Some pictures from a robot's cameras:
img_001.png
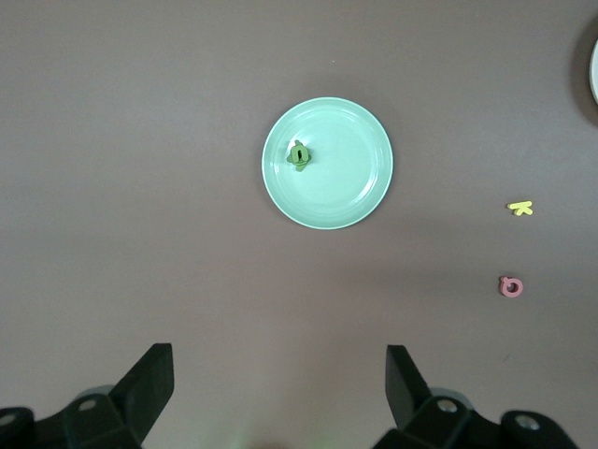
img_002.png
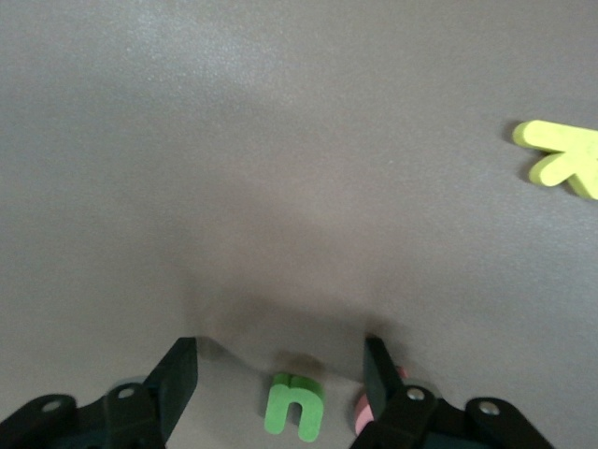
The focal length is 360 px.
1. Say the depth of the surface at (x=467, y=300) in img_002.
14.0 cm
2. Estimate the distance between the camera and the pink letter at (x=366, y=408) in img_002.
14.5 cm
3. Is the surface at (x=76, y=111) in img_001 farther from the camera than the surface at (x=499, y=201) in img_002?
Yes
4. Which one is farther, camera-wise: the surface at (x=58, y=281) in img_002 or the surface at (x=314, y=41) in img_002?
The surface at (x=58, y=281) in img_002
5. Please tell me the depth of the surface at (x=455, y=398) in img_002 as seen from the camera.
14.8 cm
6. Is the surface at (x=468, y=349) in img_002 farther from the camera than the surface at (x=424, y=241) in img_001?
No
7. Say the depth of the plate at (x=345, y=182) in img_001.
57.8 cm
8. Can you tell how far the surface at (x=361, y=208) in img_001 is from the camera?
57.1 cm
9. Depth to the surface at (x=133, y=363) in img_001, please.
66.2 cm
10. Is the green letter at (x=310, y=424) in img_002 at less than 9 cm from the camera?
No
